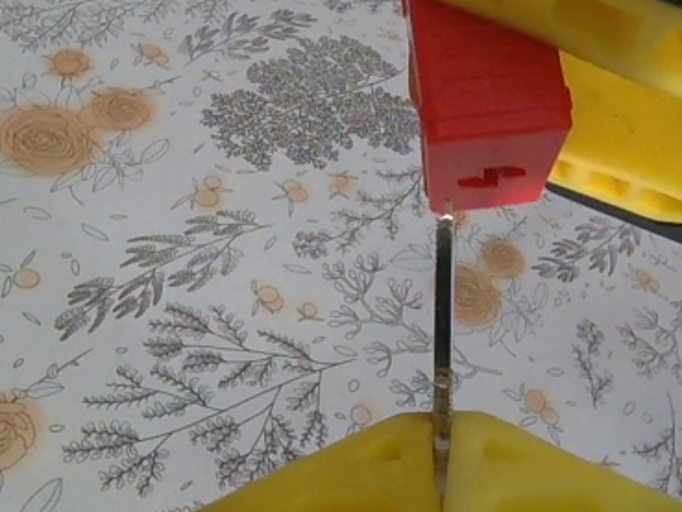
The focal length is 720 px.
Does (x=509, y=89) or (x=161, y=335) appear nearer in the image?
(x=509, y=89)

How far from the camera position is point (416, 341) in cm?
35.5

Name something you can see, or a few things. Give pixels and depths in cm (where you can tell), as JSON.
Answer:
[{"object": "red padlock", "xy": [474, 97], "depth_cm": 9.3}, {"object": "key", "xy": [440, 318]}]

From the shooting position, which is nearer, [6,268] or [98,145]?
[6,268]

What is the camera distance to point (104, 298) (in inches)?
12.43

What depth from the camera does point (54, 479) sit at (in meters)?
0.270

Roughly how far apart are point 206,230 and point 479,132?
0.273m

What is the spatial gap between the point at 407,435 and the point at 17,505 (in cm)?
21.9

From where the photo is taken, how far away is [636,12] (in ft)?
0.255

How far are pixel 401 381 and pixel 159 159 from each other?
161 millimetres

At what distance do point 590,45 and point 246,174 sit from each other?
0.305 m

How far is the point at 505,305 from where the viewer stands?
0.388m

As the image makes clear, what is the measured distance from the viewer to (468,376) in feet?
1.157

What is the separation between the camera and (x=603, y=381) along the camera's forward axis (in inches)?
14.89

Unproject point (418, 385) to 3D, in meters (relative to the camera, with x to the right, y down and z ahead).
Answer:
(0.037, 0.060, 0.340)

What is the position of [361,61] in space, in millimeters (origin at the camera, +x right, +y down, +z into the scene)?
(14, -129, 474)

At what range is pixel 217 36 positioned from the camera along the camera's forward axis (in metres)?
0.439

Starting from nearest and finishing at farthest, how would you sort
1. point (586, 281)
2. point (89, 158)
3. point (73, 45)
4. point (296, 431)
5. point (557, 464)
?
point (557, 464), point (296, 431), point (89, 158), point (73, 45), point (586, 281)
